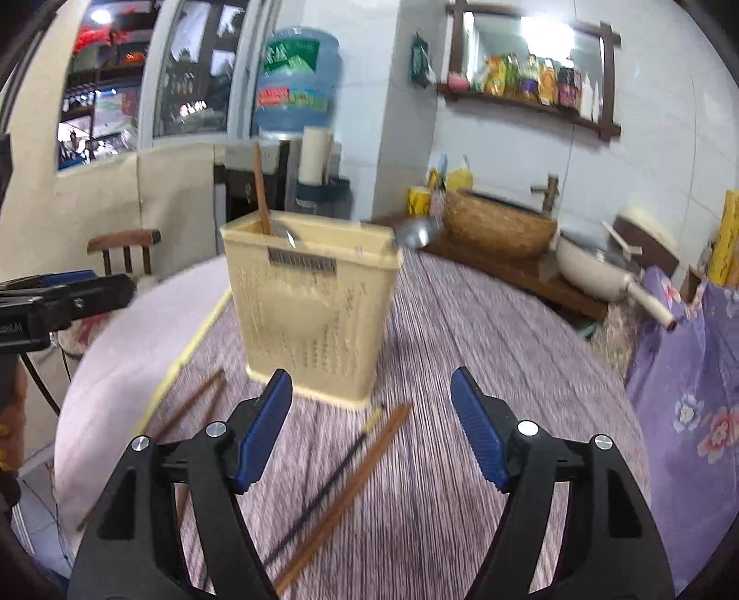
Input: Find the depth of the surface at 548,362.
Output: I'd say 34.6 cm.
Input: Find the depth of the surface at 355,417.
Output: I'd say 24.7 cm.
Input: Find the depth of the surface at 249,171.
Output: I'd say 78.0 cm.
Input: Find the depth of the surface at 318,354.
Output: I'd say 23.2 cm.
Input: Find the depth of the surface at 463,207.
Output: I'd say 73.7 cm.
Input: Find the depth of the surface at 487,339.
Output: I'd say 38.3 cm.
